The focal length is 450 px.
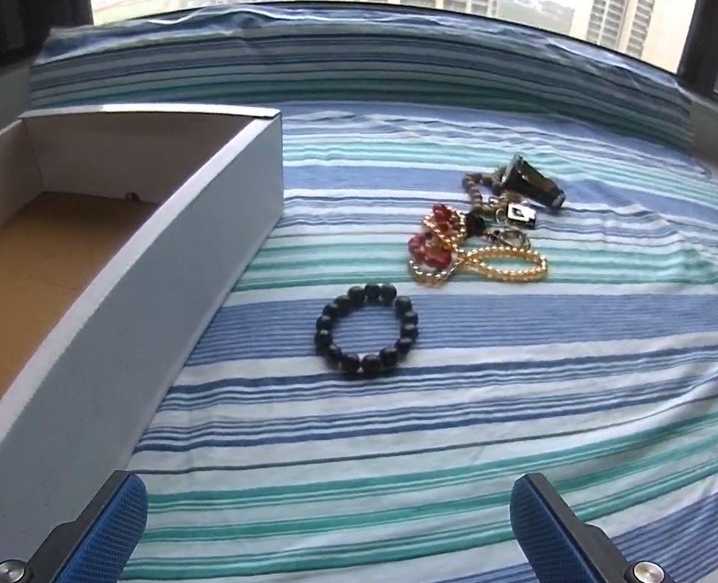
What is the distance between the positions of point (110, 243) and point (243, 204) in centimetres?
14.5

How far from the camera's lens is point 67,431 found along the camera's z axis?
0.166m

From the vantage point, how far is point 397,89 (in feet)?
2.115

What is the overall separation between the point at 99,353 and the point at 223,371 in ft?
0.328

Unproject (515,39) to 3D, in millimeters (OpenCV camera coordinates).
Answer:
(260, -422, 636)

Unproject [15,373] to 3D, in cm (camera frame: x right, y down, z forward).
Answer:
(-24.6, 5.1, 25.4)

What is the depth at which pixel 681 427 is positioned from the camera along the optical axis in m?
0.269

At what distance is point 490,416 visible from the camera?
0.883 ft

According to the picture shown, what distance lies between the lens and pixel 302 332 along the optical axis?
1.003 feet

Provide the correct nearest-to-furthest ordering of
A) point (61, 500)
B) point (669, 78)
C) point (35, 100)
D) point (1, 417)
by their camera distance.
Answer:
point (1, 417)
point (61, 500)
point (35, 100)
point (669, 78)

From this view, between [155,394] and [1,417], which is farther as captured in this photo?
[155,394]

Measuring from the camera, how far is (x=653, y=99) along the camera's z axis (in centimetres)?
68.8

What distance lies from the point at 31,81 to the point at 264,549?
732mm

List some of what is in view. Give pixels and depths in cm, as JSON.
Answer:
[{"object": "striped bedsheet", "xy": [404, 436], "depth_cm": 25.4}]

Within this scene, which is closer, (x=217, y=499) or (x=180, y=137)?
(x=217, y=499)

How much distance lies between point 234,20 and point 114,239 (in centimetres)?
40.8

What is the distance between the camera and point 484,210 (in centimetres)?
42.7

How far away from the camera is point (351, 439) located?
250mm
